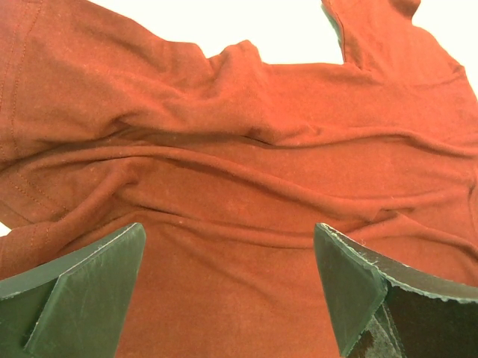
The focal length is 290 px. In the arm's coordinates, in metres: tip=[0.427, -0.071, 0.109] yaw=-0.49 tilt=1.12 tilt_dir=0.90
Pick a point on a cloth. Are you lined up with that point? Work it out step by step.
Cloth: at (229, 151)
Going straight down, the gripper lands at: (190, 238)
Gap right in the image: about 0.029 m
Gap up in the image: about 0.077 m
Image right, in the arm's axes = (cos(yaw), sin(yaw)) = (cos(-0.49), sin(-0.49)) = (0.882, -0.471)
Image up, in the arm's axes = (-sin(yaw), cos(yaw)) = (0.471, 0.882)
Move = gap right * image right + gap up * image up = 0.029 * (0.882, -0.471) + 0.077 * (0.471, 0.882) = (0.062, 0.054) m
Goal = tip + move = (0.427, -0.071) + (0.062, 0.054) = (0.489, -0.017) m
Distance to move = sqrt(0.062^2 + 0.054^2) = 0.082 m
Lined up (within 0.02 m)? 0.082 >= 0.02, so no
